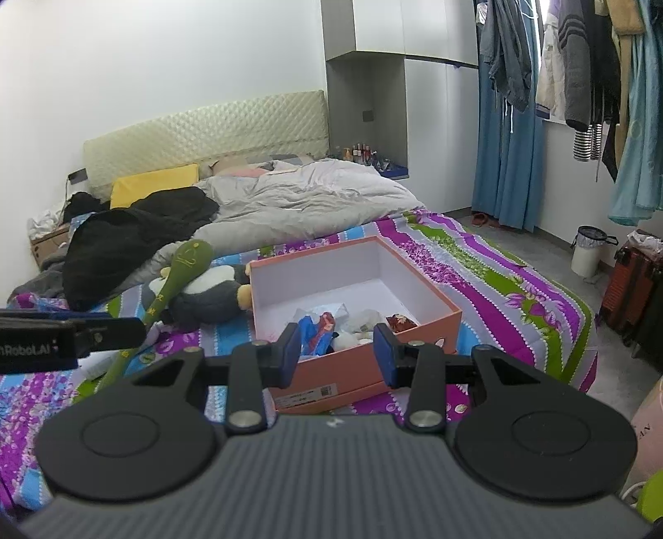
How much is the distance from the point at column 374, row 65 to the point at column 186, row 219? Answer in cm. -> 183.9
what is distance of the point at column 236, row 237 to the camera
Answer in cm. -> 89.5
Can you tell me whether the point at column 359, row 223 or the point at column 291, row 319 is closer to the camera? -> point at column 291, row 319
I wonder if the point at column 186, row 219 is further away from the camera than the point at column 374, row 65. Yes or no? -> No
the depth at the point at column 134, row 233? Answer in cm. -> 79.1
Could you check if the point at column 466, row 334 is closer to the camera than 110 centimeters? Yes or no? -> Yes
